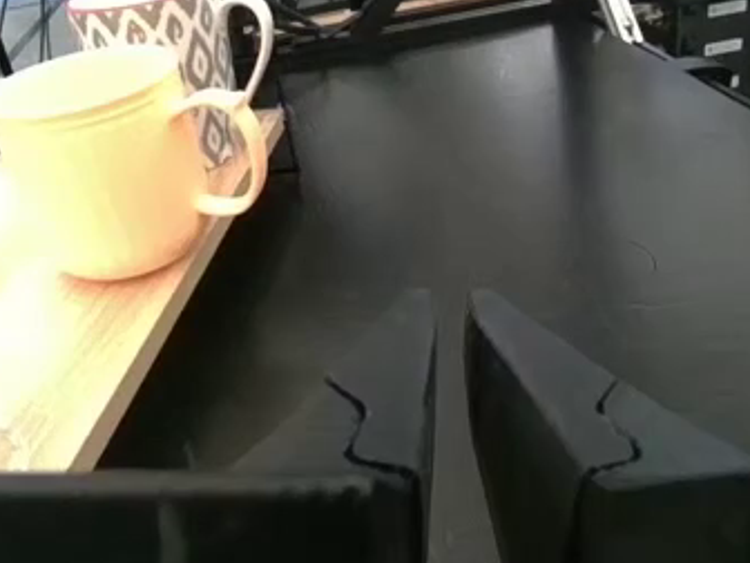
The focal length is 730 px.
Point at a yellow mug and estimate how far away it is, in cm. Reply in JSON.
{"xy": [97, 141], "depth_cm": 29.2}
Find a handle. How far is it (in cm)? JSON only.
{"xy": [231, 101], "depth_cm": 30.7}
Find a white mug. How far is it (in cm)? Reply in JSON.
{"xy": [157, 7], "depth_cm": 35.6}
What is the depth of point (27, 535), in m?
0.036
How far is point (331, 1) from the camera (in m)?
1.051
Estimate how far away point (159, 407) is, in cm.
32.4
